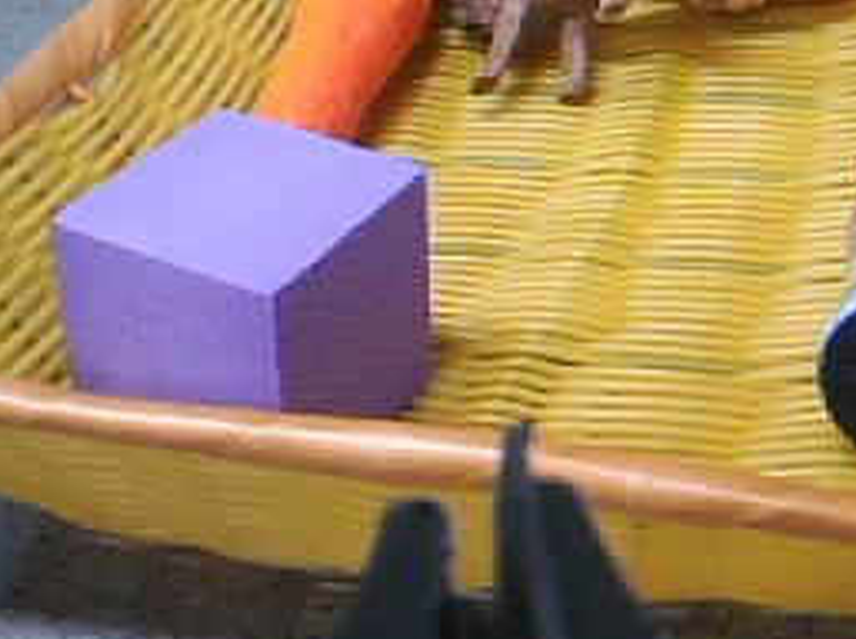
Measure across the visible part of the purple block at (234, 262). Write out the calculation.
Real span ≈ 8.2 cm
Edges: (58, 262), (428, 262)
Span in pixels = 428 - 58 = 370 px
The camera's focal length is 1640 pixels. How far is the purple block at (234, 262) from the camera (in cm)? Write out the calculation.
Depth = focal length × real span / span in pixels = 1640 × 8.2 / 370 = 36.3 cm
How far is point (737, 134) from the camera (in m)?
0.495
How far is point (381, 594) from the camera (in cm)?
9.7
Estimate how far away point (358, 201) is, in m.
0.356
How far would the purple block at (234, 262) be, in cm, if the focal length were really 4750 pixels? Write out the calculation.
Depth = focal length × real span / span in pixels = 4750 × 8.2 / 370 = 105.3 cm
